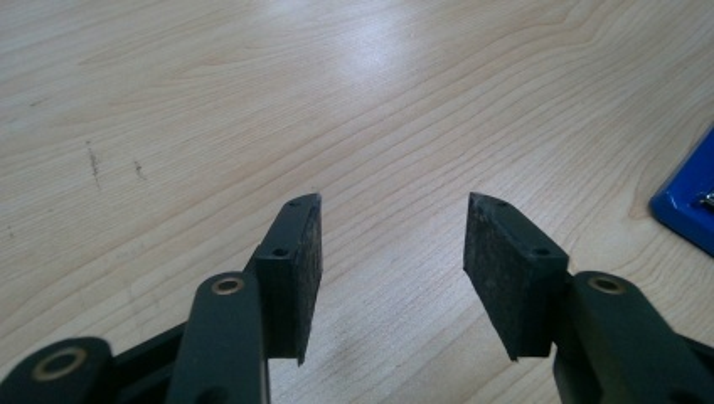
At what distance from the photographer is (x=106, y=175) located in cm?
19.4

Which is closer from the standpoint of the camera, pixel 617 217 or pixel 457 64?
pixel 617 217

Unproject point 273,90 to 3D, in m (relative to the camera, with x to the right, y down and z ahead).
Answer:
(-0.052, -0.070, 0.227)

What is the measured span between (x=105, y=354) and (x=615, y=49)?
0.300 m

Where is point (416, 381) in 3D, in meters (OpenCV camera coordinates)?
(0.022, 0.067, 0.136)

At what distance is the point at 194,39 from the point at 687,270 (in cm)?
31.3

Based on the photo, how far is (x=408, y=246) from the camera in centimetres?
16.6

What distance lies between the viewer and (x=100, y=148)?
206 mm

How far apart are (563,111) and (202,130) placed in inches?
8.15

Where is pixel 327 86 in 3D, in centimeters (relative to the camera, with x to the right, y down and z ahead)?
(-1.8, -7.2, 22.7)

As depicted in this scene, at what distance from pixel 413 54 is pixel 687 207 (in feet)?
0.552

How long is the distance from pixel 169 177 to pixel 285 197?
0.214 ft

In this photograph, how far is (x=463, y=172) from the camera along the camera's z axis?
18.7 cm

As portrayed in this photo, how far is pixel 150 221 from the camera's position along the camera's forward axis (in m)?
0.178

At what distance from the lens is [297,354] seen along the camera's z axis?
0.261 feet

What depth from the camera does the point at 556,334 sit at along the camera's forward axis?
0.073m

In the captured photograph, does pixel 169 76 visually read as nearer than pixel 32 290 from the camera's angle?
No

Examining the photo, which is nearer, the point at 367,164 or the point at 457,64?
the point at 367,164

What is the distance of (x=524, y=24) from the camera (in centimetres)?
25.4

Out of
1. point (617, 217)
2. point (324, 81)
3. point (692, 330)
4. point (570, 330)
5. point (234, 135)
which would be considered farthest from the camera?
point (324, 81)

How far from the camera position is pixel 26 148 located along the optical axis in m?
0.207

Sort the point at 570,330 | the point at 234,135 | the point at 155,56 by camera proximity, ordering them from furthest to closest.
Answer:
the point at 155,56 > the point at 234,135 > the point at 570,330

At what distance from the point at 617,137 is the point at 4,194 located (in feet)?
1.073
